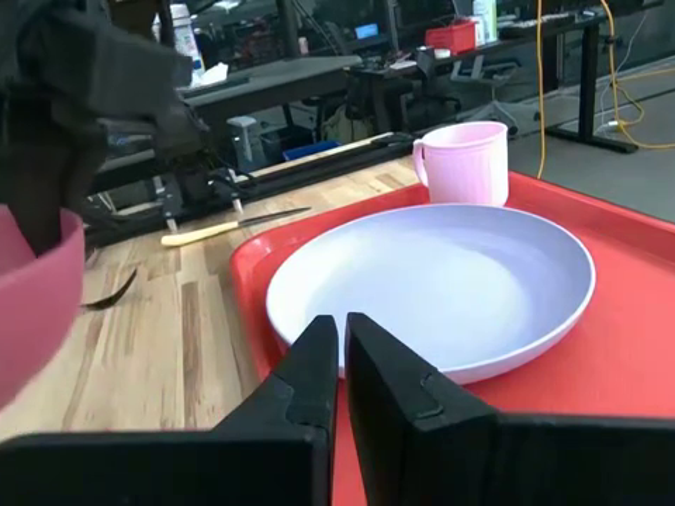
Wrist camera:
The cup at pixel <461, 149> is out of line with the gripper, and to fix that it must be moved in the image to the left.
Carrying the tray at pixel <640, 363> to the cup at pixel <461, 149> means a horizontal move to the left in the frame.
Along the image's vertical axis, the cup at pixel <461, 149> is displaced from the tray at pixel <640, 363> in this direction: up.
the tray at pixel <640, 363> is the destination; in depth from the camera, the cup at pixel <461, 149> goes closer
